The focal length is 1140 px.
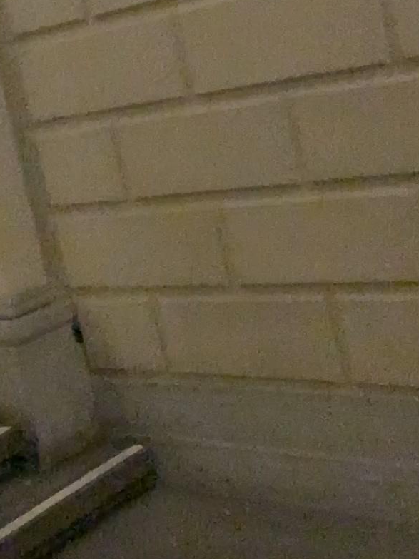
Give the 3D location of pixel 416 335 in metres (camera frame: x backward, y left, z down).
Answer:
(-2.95, -0.52, 0.14)

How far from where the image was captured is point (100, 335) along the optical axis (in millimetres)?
3664

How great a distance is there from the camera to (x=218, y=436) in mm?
3487

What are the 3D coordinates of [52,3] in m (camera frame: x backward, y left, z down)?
(-3.36, 0.47, -0.83)

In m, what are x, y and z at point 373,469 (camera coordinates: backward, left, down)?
(-3.16, -0.44, 0.50)

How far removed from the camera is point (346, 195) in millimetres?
2935

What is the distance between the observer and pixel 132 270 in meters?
3.50

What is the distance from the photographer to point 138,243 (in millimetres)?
3444

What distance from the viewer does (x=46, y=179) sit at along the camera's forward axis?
11.8 feet

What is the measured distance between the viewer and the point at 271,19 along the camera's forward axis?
2.90 metres

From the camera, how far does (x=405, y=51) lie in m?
2.70

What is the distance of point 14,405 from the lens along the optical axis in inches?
145
